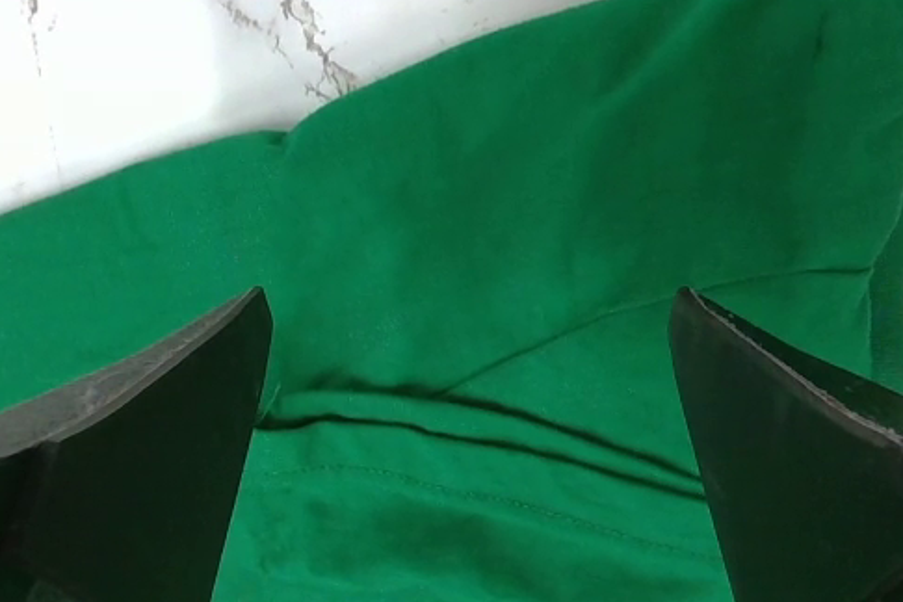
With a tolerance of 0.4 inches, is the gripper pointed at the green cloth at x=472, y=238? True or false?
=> False.
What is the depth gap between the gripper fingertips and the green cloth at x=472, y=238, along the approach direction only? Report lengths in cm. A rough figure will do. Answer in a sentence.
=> The fingertips would draw even with the green cloth at x=472, y=238 after a forward move of 4 centimeters.
